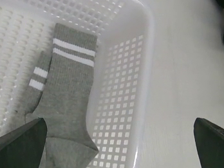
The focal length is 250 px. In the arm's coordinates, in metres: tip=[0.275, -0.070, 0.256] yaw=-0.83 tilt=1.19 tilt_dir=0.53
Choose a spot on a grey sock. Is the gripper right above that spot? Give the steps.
Grey sock: pixel (65, 103)
Where the gripper would land: (39, 144)
Error right in the image ~ 0.028 m
Error up in the image ~ 0.059 m
Image right, in the arm's axes = (cos(yaw), sin(yaw)) = (cos(-0.83), sin(-0.83)) = (0.675, -0.738)
Image up, in the arm's axes = (-sin(yaw), cos(yaw)) = (0.738, 0.675)
Move = error right * image right + error up * image up = 0.028 * (0.675, -0.738) + 0.059 * (0.738, 0.675) = (0.062, 0.019) m
New position = tip + move = (0.275, -0.070) + (0.062, 0.019) = (0.337, -0.051) m
Distance to move = sqrt(0.062**2 + 0.019**2) = 0.065 m
Lined up (within 0.02 m)? 0.065 >= 0.02, so no
